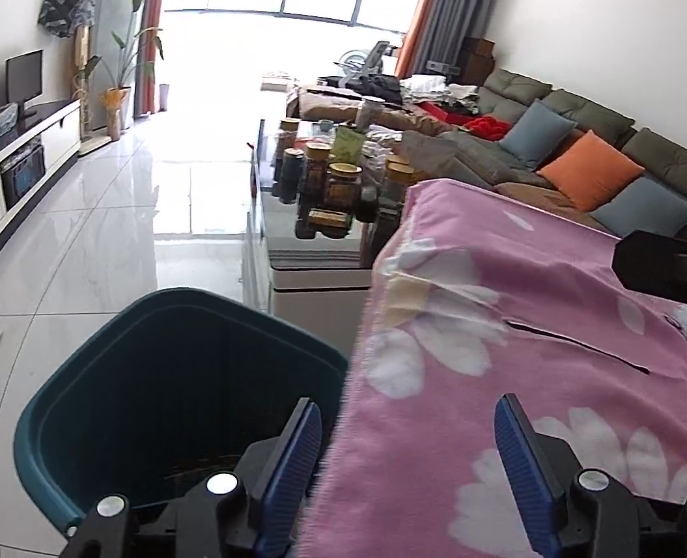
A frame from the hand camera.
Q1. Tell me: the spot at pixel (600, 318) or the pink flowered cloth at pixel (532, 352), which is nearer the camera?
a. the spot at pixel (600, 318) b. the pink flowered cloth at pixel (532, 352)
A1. b.

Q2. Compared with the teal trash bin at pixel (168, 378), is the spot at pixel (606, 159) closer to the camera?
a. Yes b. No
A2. b.

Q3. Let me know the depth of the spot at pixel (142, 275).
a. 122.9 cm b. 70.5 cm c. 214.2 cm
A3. a.

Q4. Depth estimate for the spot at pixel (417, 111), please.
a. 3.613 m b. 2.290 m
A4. b.

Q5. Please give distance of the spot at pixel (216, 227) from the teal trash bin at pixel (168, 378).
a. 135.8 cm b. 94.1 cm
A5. a.

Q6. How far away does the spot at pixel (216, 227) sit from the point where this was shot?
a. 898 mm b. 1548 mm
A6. b.

